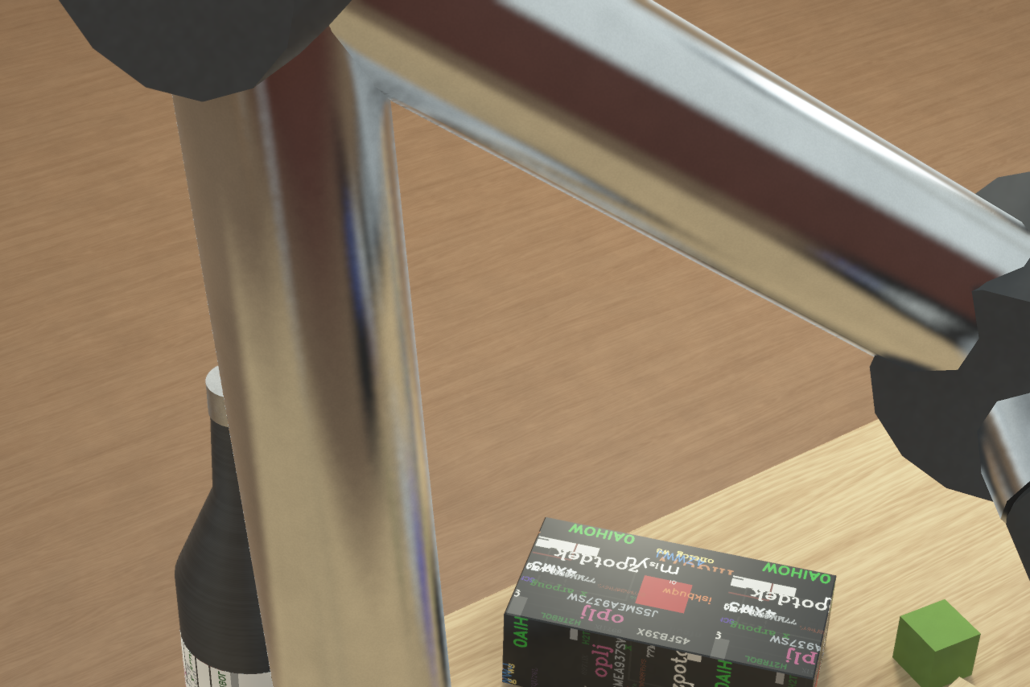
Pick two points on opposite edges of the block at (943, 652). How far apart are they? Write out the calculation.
Real size ≈ 5.3 cm
Endpoints: (905, 614), (966, 676)
Apparent size = √((966 - 905)² + (676 - 614)²) = 87 px
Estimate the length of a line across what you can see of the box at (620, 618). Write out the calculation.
Real size ≈ 18.3 cm
Endpoints: (511, 597), (822, 659)
Apparent size = √((822 - 511)² + (659 - 597)²) = 317 px
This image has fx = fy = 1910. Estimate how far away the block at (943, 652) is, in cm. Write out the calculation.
Depth = focal length × real size / apparent size = 1910 × 5.3 / 87 = 116.4 cm
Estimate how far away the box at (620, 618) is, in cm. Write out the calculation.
Depth = focal length × real size / apparent size = 1910 × 18.3 / 317 = 110.3 cm
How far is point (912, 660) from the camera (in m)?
1.151
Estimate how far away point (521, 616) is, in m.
1.111
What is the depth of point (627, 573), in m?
1.143
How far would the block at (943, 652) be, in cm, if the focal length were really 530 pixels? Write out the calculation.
Depth = focal length × real size / apparent size = 530 × 5.3 / 87 = 32.3 cm
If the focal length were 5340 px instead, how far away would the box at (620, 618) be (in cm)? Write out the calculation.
Depth = focal length × real size / apparent size = 5340 × 18.3 / 317 = 308.3 cm
